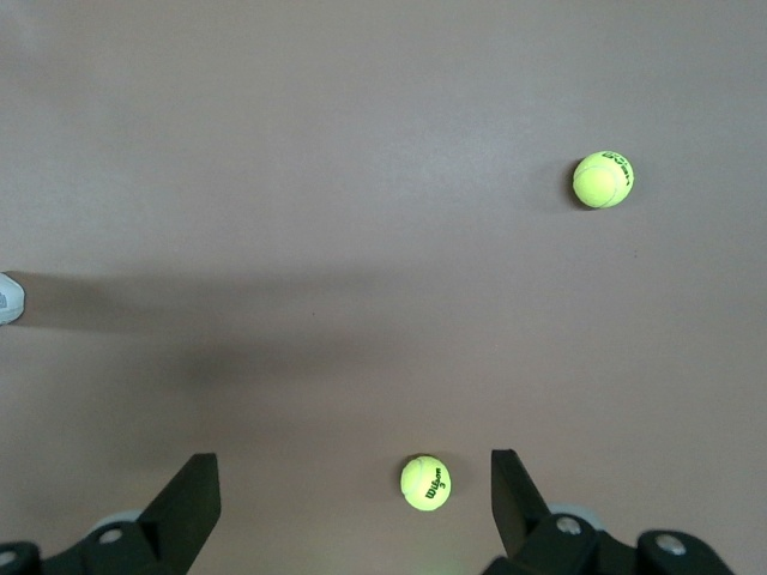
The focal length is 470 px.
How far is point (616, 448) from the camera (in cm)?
65.2
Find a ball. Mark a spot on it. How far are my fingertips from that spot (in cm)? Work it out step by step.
Where the fingertips would meet: pixel (355, 458), depth ≈ 16.4 cm
Ball: pixel (603, 179), depth ≈ 53.1 cm
Forward = object depth - fingertip depth = 53.1 - 16.4 = 36.7 cm
Right of the fingertips ≈ 26.0 cm
Down from the fingertips ≈ -18.7 cm
Total distance = sqrt(forward^2 + right^2 + down^2) = sqrt(36.7^2 + 26.0^2 + (-18.7)^2) = 48.7 cm
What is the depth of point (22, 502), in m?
0.675
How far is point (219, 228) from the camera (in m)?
0.602
